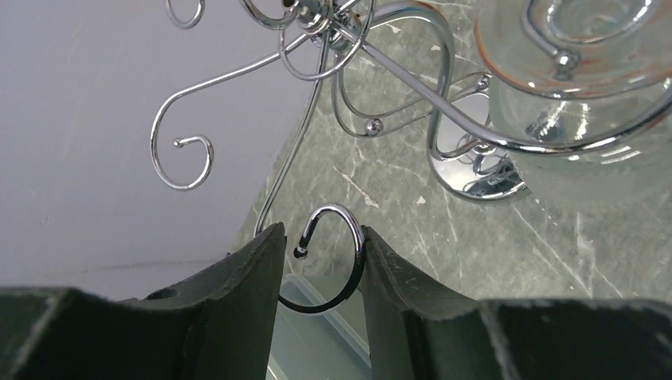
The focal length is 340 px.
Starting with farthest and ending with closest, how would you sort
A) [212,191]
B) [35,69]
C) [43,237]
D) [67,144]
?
[212,191] → [43,237] → [67,144] → [35,69]

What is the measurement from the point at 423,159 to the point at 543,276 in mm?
196

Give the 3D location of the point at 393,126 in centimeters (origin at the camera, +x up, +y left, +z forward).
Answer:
(9.4, -8.4, 49.0)

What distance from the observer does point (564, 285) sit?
1.175 ft

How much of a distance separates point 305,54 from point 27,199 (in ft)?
1.38

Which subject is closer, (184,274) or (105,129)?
(105,129)

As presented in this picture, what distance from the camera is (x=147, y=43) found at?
1.301 feet

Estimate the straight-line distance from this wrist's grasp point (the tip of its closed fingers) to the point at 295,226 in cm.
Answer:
44.7

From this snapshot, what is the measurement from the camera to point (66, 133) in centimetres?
39.9

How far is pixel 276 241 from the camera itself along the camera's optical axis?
0.12 meters

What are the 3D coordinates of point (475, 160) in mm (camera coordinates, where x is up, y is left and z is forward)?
(38, -166, 402)

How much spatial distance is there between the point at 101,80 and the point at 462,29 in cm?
44.3

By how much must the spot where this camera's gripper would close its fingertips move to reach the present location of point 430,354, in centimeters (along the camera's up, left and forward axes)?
(-0.7, -2.0, -9.9)

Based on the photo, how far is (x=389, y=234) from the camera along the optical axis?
483 millimetres

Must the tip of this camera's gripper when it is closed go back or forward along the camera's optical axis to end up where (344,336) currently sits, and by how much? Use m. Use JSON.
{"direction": "forward", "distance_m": 0.229}

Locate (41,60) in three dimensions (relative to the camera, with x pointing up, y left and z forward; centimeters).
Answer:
(13.4, 29.9, 34.5)

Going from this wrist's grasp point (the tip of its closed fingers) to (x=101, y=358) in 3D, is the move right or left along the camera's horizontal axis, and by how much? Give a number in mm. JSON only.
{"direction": "left", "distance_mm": 20}

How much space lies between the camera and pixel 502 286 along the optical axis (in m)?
0.39

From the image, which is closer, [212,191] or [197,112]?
[197,112]

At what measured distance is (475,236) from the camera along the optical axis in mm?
415

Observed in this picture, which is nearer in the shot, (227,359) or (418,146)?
(227,359)

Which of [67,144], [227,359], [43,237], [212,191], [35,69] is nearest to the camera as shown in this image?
[227,359]

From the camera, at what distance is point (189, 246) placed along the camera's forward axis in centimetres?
63.3

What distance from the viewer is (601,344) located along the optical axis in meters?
0.03

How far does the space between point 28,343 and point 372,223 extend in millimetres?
478
